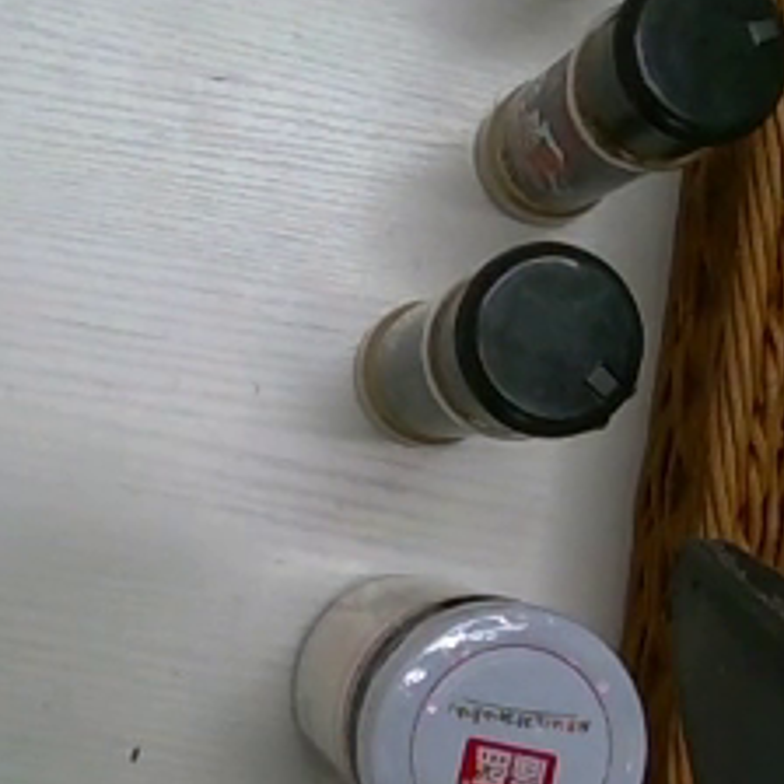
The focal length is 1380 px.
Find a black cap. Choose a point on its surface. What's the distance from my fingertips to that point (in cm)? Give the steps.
Where the fingertips would meet: pixel (281, 567), depth ~ 14.9 cm
Black cap: pixel (547, 330), depth ~ 28.1 cm
Ahead = object depth - fingertip depth = 28.1 - 14.9 = 13.2 cm
Right of the fingertips ~ 5.0 cm
Down from the fingertips ~ -3.3 cm
Total distance = sqrt(ahead**2 + right**2 + down**2) = sqrt(13.2**2 + 5.0**2 + (-3.3)**2) = 14.5 cm
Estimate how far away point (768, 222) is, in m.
0.342
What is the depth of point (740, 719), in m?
0.122
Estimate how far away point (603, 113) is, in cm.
30.8
